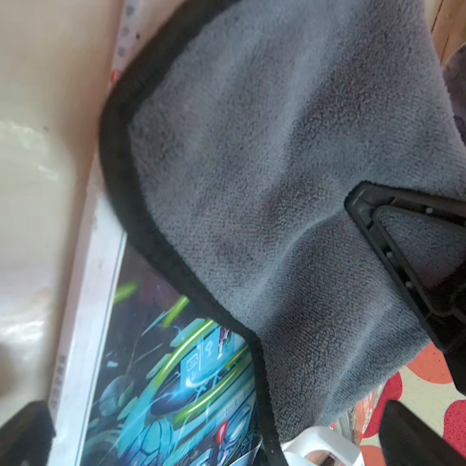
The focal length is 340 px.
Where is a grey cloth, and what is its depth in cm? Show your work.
Position in the image: (280, 98)
Edges: (164, 273), (444, 86)
Size in pixels = √((444 - 164)² + (273 - 86)²) = 337 px
Real size ≈ 12.7 cm
Distance = focal length × real size / size in pixels = 340 × 12.7 / 337 = 12.8 cm
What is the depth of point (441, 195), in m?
0.147
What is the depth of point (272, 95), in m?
0.114
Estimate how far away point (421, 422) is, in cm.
8.2
